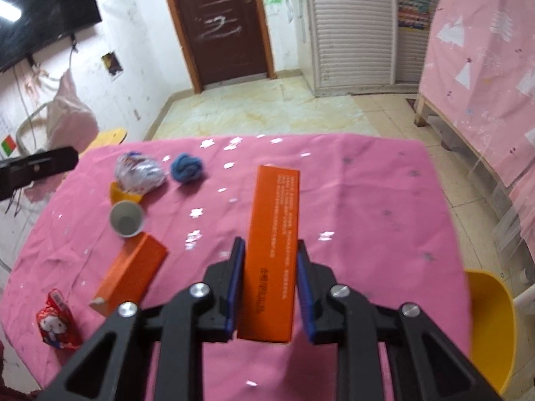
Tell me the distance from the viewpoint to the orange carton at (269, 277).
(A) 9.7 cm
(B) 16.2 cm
(A) 9.7 cm
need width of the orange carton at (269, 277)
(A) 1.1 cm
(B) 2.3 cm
(B) 2.3 cm
